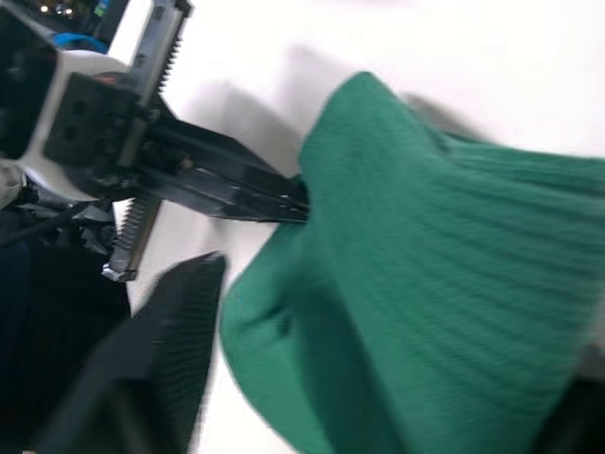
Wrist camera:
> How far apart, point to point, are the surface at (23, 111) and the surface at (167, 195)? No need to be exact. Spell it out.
two inches
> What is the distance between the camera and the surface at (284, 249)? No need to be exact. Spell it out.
six inches
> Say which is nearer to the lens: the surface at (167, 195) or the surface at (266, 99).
the surface at (167, 195)
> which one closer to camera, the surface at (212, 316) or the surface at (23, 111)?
the surface at (212, 316)
